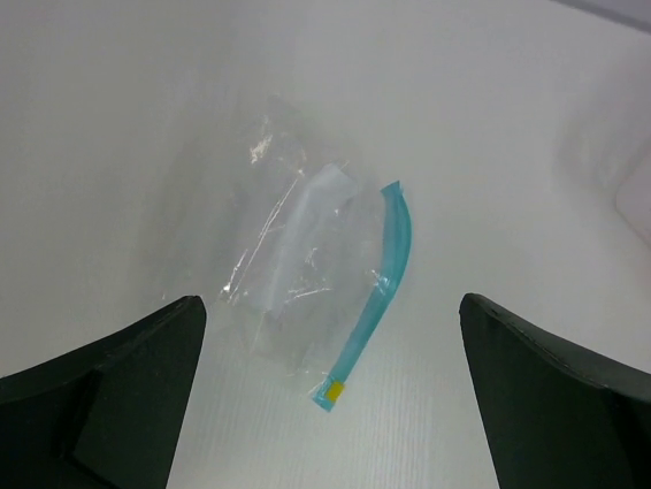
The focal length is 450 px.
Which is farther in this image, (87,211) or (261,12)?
(261,12)

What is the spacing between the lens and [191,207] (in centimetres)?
38.2

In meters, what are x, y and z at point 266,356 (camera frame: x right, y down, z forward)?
(-0.049, 0.092, 0.369)

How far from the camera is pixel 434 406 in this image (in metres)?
0.390

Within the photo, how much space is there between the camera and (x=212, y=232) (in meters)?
0.381

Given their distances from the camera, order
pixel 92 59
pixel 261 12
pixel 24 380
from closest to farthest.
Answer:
pixel 24 380, pixel 92 59, pixel 261 12

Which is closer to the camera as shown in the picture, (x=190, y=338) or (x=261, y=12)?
(x=190, y=338)

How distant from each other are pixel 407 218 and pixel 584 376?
1.115 ft

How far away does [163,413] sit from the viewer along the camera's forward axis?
115 millimetres

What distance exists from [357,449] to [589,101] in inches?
17.73

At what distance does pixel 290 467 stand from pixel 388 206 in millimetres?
238

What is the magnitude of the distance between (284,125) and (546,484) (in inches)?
14.68

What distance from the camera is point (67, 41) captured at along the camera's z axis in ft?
1.279

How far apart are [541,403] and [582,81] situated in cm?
53.4

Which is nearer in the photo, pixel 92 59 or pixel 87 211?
pixel 87 211

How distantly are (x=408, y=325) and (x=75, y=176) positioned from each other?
30.9 cm

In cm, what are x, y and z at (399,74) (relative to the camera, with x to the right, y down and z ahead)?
(7.6, -17.3, 45.7)

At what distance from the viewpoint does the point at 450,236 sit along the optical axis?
1.407ft

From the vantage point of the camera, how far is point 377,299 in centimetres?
39.7

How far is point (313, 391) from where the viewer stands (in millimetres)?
371

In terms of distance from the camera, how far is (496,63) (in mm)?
487

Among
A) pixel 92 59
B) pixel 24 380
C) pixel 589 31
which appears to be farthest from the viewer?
pixel 589 31

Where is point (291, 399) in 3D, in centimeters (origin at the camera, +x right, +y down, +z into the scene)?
(-2.8, 12.7, 36.6)
